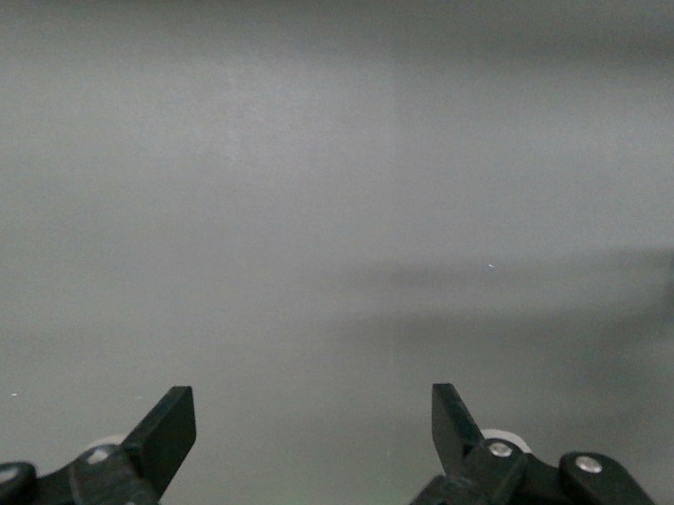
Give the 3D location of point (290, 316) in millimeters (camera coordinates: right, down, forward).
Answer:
(-71, 84, 579)

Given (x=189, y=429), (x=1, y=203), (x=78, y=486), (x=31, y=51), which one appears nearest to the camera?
(x=78, y=486)

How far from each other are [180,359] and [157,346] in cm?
3.8

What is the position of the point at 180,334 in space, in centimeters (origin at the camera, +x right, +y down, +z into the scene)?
(-23.0, 11.1, 58.5)

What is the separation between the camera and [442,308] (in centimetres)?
57.5

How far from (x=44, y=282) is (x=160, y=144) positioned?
0.261 m

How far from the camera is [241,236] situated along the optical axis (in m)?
0.557

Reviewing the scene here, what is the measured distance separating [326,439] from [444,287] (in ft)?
0.951

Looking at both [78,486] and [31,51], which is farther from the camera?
[31,51]

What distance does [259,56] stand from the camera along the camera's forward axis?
1.683 ft

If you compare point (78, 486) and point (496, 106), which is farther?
point (496, 106)

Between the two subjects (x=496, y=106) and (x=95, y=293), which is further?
(x=95, y=293)

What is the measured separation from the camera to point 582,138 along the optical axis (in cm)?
53.0

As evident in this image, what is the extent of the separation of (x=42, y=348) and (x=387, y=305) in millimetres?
505

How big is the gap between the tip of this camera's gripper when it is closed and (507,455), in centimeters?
8.2

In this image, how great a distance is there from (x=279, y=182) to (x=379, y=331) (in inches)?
9.85

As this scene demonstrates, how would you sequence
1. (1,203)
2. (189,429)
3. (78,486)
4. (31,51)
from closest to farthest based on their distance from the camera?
(78,486), (189,429), (31,51), (1,203)

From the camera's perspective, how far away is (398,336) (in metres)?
0.583

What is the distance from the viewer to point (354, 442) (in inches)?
24.25

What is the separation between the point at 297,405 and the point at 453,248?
1.056ft

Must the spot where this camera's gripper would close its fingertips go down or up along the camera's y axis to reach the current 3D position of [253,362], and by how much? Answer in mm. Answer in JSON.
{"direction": "down", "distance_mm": 91}

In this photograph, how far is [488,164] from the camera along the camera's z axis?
1.763ft

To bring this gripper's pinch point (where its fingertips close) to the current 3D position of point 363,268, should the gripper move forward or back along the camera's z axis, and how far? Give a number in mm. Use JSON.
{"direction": "forward", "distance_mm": 401}

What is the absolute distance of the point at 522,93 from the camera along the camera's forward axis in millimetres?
520

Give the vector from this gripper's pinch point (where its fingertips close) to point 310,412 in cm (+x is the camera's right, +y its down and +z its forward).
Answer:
(-3.5, 17.0, 44.3)

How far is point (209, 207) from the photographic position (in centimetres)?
55.0

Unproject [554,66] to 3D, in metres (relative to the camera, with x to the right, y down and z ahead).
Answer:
(0.272, -0.242, 0.513)
